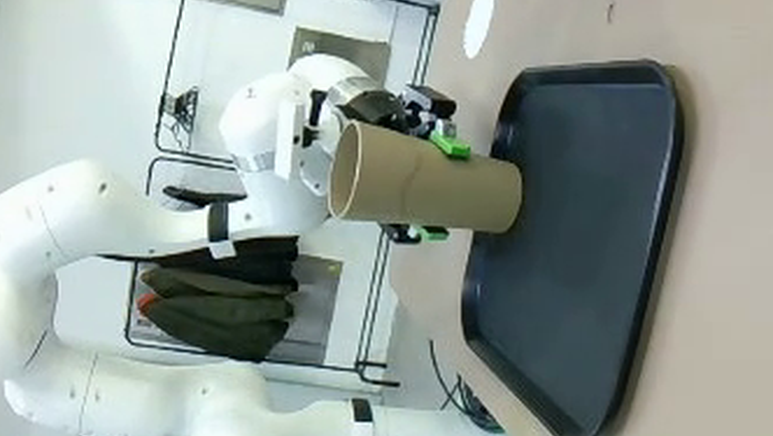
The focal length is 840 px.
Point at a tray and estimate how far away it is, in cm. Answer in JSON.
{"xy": [557, 287], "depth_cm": 64.8}
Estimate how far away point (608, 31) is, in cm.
62.7
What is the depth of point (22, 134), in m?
4.033
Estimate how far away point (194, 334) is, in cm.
420.3
